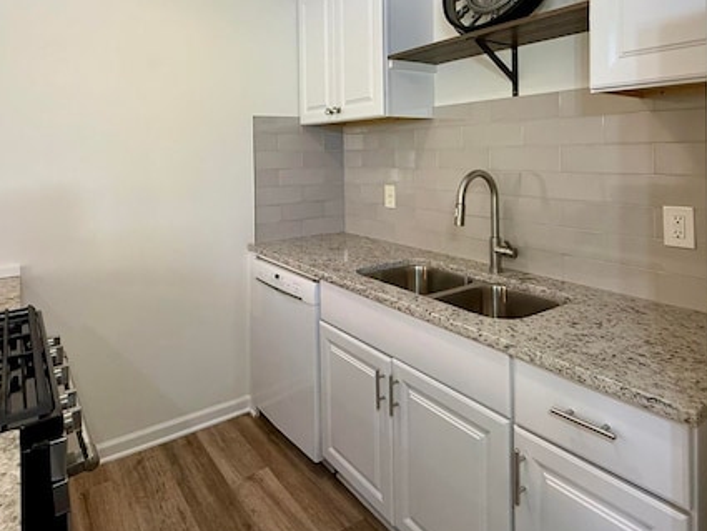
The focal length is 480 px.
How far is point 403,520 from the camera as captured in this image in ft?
5.53

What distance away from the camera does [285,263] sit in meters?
2.16

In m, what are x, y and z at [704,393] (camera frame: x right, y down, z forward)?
(0.65, 0.23, 0.97)

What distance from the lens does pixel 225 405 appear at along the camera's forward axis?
2.56m

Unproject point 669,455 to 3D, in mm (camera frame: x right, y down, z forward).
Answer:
(591, 352, 982)

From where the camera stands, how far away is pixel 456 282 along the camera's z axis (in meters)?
2.03

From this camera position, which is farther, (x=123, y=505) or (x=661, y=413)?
(x=123, y=505)

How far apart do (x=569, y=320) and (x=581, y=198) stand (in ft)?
1.74

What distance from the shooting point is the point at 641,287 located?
1.58m

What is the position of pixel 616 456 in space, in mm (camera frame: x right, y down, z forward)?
(536, 389, 1066)

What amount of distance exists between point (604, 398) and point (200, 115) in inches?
78.8

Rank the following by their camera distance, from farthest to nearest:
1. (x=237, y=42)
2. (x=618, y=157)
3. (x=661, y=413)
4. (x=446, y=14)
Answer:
(x=237, y=42)
(x=446, y=14)
(x=618, y=157)
(x=661, y=413)

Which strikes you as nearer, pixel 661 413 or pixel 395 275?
pixel 661 413

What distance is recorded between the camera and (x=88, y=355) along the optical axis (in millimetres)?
2107

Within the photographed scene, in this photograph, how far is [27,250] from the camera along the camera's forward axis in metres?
1.89

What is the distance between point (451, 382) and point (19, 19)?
210cm

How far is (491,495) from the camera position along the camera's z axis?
53.3 inches

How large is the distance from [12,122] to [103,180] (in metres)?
0.40

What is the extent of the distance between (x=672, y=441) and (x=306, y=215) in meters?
1.99

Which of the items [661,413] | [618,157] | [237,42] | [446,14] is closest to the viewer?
[661,413]

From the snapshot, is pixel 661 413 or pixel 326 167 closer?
pixel 661 413

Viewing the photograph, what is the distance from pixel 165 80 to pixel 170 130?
229 mm

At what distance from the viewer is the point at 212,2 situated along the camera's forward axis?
7.21 ft
